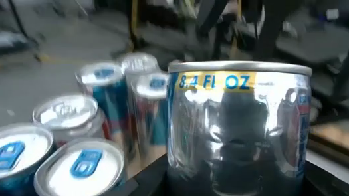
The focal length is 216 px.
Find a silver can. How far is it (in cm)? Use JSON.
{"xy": [239, 133], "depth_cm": 6.3}
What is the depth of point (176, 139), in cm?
7.2
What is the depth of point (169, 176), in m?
0.078
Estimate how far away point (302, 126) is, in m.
0.068
